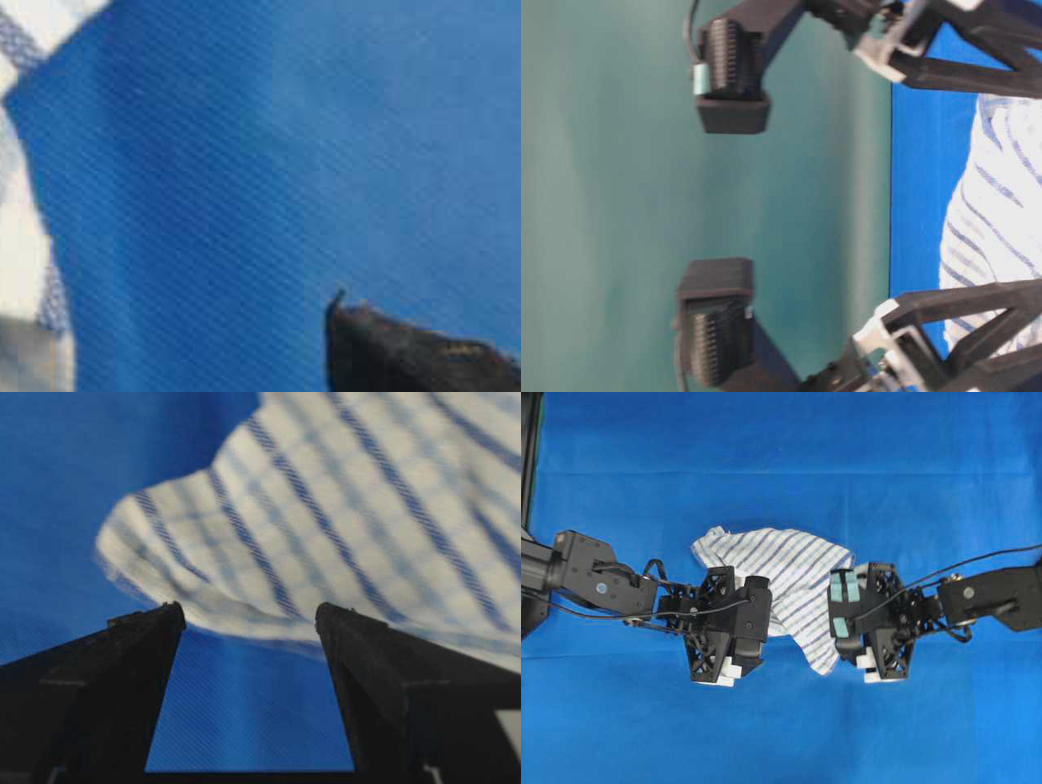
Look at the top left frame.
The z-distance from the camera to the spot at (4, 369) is 187 mm.
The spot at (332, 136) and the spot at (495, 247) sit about 33 mm from each other.
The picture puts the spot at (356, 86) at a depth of 217 mm.
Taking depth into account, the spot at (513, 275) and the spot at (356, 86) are 41 mm apart.
